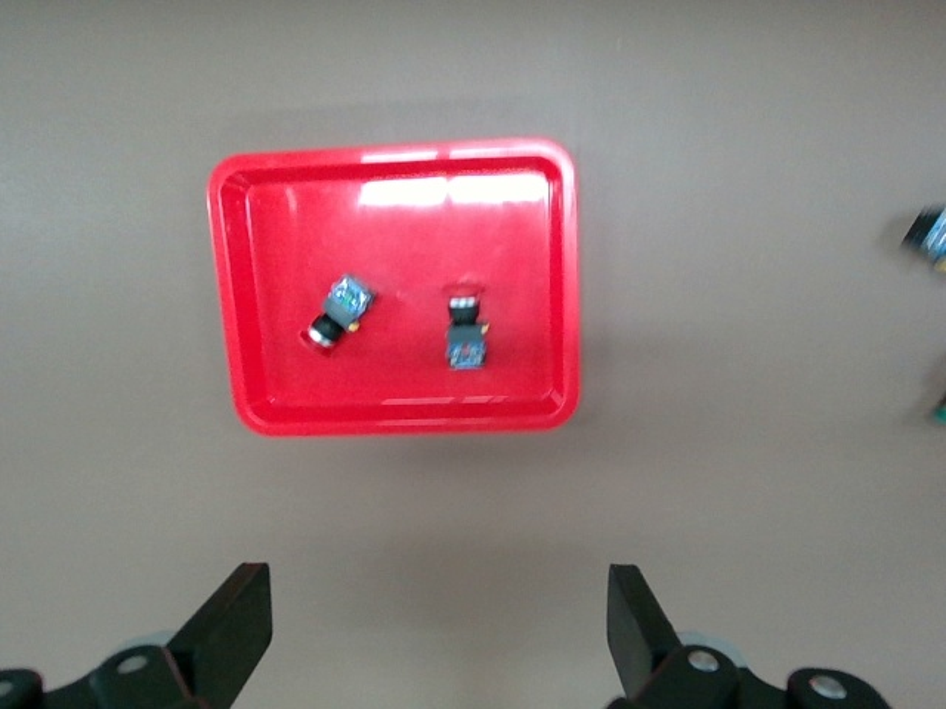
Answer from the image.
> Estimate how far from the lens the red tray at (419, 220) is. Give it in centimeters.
53.8 centimeters.
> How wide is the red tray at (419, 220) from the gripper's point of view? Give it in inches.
13.0 inches.
